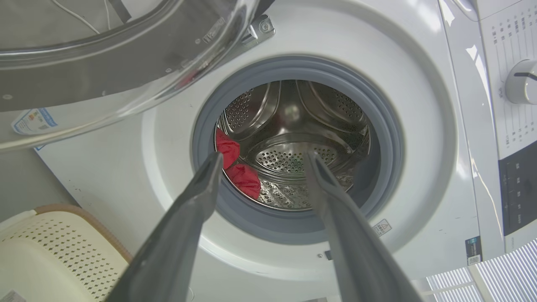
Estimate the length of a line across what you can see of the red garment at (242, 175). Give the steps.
Actual size ≈ 9.7 cm
Opposite edges: (232, 166), (259, 191)
Size in the image = √((259 - 232)² + (191 - 166)²) = 37 px
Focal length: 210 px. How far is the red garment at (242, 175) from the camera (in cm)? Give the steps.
Depth = focal length × actual size / size in the image = 210 × 9.7 / 37 = 55.1 cm
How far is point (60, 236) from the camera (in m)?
0.351
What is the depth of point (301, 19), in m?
0.270
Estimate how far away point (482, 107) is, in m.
0.262
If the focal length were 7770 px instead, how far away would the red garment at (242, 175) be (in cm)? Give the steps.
Depth = focal length × actual size / size in the image = 7770 × 9.7 / 37 = 2037.0 cm
